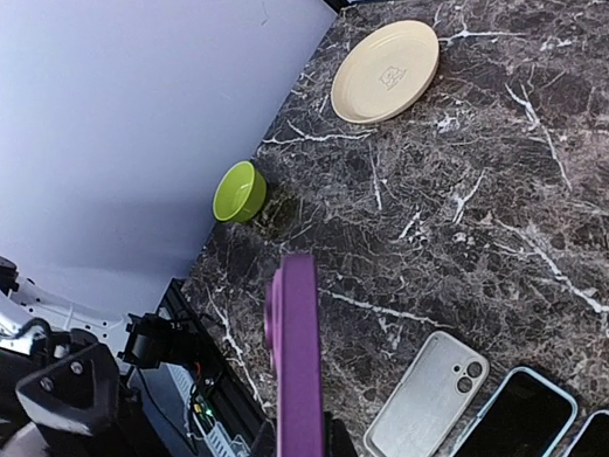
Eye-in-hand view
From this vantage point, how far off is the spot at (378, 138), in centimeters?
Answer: 56 cm
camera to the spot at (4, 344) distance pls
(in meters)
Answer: 0.34 m
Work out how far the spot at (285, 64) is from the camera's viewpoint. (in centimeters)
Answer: 82 cm
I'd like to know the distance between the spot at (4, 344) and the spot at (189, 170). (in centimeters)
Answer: 51 cm
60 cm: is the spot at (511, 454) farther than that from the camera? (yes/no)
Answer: no
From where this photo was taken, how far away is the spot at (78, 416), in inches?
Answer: 7 in
